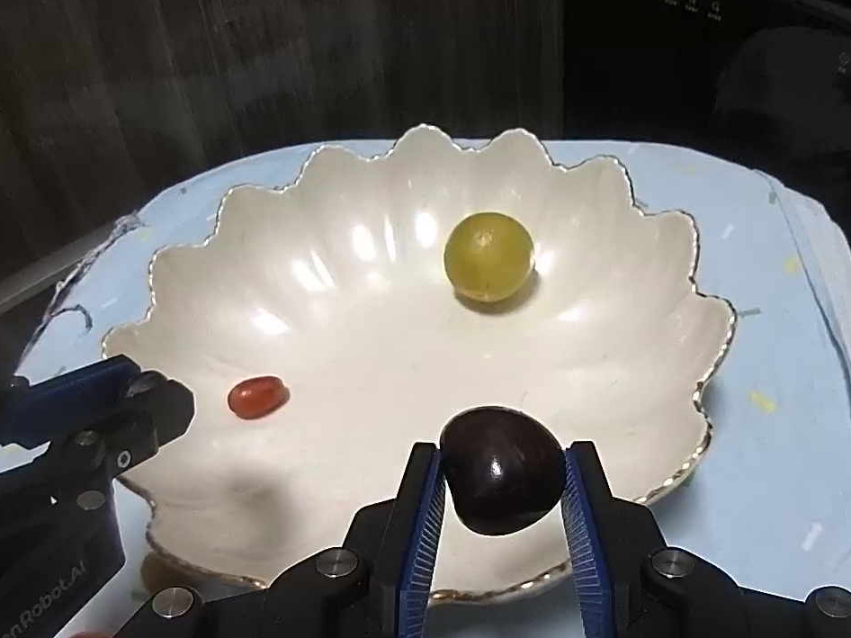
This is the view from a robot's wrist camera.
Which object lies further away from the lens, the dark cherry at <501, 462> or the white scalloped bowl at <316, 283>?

the white scalloped bowl

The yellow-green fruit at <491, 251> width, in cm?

4.6 centimetres

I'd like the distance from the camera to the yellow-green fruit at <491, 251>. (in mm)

282 millimetres

